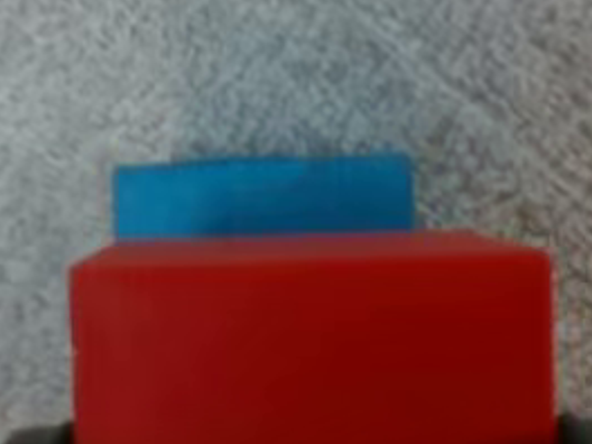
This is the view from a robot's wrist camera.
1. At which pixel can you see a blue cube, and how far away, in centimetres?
column 261, row 198, 18.2 centimetres
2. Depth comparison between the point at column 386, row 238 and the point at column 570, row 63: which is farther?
The point at column 570, row 63.
